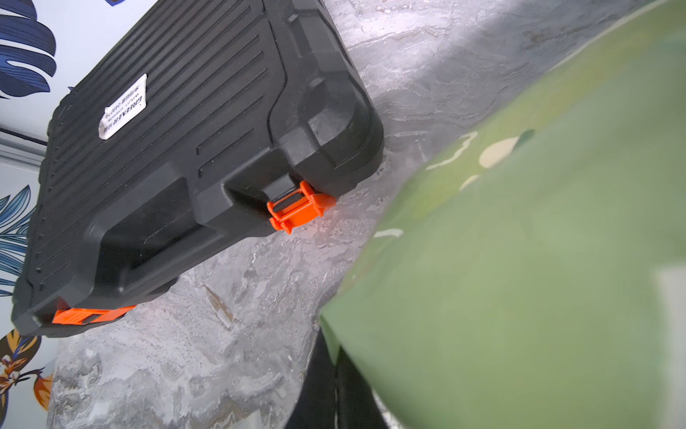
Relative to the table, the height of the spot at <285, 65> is 77 millimeters.
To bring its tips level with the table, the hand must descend 75 millimeters.
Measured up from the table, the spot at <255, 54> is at 77 millimeters.
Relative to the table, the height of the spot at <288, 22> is 77 millimeters.
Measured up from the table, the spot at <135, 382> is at 0 millimeters.
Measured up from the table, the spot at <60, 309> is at 66 millimeters.
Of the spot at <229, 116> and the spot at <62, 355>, the spot at <229, 116> is higher.
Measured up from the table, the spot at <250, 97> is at 76 millimeters.
